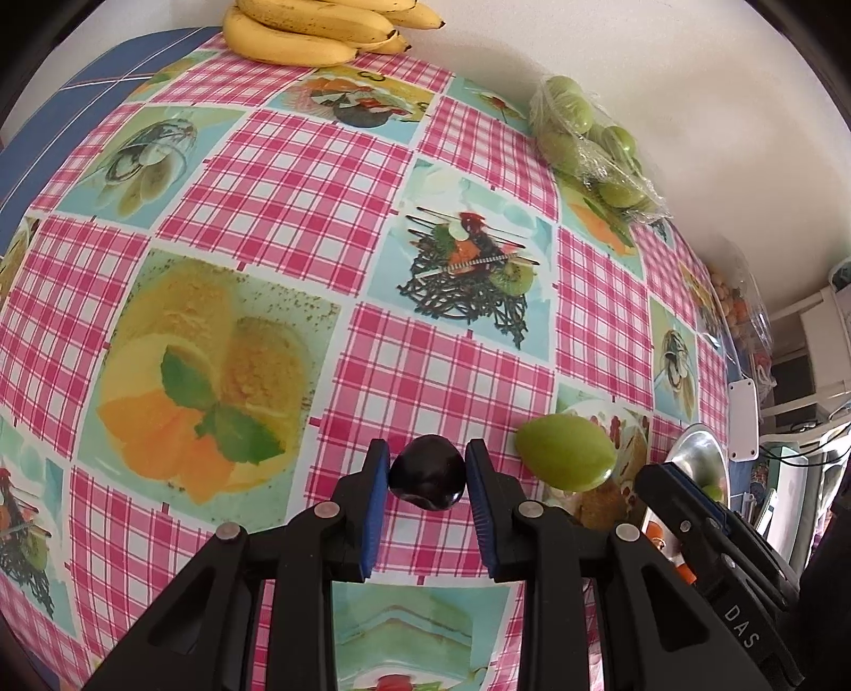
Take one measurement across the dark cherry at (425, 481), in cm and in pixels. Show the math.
Real span ≈ 2.8 cm
Opposite edges: (415, 505), (445, 439)
Apparent span = √((445 - 415)² + (505 - 439)²) = 72 px
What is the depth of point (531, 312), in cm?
19.8
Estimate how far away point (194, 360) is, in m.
0.122
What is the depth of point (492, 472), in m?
0.100
